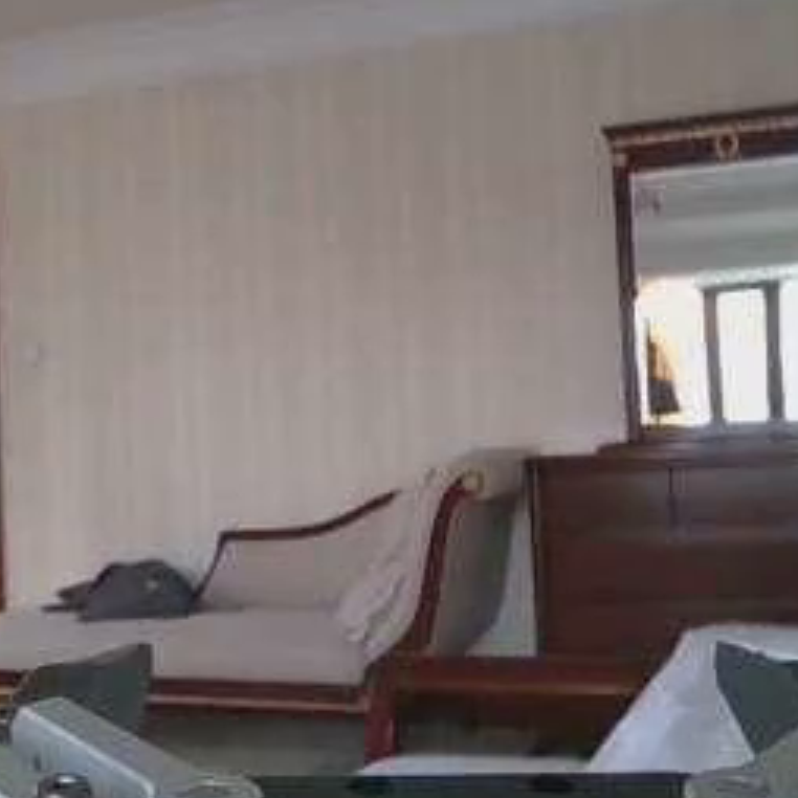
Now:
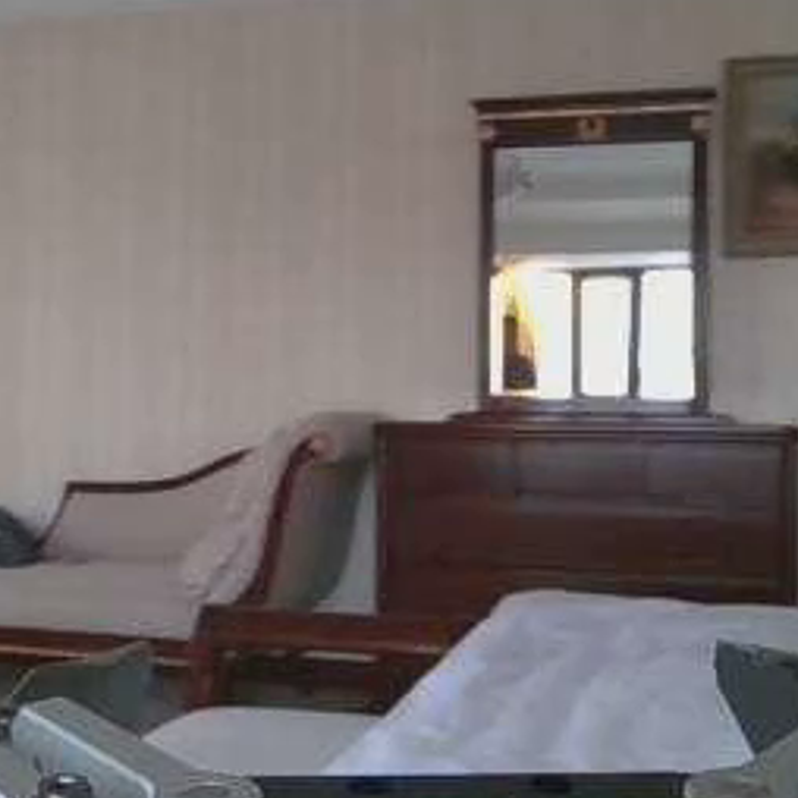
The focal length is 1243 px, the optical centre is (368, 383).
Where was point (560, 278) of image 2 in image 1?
[699, 297]
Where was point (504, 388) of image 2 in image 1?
[652, 415]
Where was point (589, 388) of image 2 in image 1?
[739, 410]
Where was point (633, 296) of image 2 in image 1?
[769, 314]
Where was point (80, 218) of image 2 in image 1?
[218, 271]
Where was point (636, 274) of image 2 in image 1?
[774, 289]
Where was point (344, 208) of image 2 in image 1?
[478, 245]
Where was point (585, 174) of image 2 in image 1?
[724, 194]
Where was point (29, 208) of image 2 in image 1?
[169, 265]
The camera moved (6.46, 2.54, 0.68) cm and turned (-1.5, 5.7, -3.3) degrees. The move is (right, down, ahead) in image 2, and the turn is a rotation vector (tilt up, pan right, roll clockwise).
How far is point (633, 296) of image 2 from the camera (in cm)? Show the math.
Match in image 1: (769, 314)
Lens distortion: small
With the camera's turn undone = (769, 314) rotated by (1.5, -5.7, 3.3) degrees = (641, 303)
Shift in x = 641 - 633 = 8 px, too small to triangulate
Depth ≈ 380.1 cm
